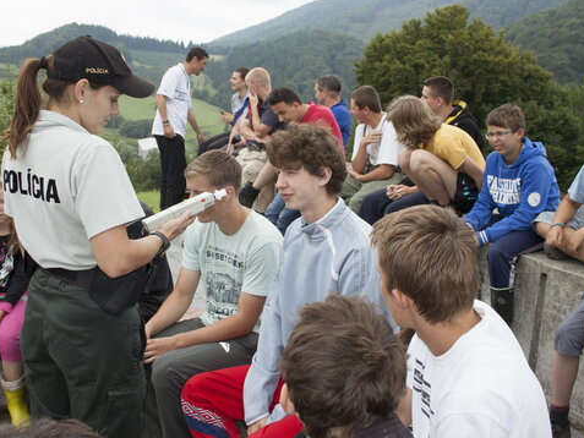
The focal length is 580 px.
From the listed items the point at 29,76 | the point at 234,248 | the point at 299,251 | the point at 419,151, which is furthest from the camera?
the point at 419,151

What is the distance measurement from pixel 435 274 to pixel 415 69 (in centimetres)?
3565

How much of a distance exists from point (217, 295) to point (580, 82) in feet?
179

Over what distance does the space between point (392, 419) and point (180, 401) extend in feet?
5.06

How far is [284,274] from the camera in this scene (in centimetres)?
264

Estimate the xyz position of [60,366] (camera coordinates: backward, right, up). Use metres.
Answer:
(-2.21, -0.88, -0.56)

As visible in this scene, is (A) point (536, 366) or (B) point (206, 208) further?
(A) point (536, 366)

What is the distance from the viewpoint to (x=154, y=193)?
1932 cm

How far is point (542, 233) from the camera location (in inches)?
148

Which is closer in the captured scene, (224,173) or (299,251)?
(299,251)

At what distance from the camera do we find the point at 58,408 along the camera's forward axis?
7.80 ft

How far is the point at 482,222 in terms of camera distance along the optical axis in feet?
14.1

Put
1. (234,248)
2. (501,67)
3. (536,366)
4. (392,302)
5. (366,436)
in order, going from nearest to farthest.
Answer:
(366,436), (392,302), (234,248), (536,366), (501,67)

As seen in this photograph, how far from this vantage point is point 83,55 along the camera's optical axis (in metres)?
2.12

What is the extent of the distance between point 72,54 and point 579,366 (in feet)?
10.1

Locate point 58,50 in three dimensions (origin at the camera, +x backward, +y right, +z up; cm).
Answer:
(-212, -86, 62)

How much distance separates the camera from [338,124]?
7375 mm

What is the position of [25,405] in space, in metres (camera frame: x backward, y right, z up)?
(-3.40, -1.55, -1.09)

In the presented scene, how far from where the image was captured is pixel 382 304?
244 cm

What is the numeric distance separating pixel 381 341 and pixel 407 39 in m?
37.7

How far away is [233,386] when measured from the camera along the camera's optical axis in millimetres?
2734

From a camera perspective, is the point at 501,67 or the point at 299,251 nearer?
the point at 299,251

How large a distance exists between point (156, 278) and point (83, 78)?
1.70m
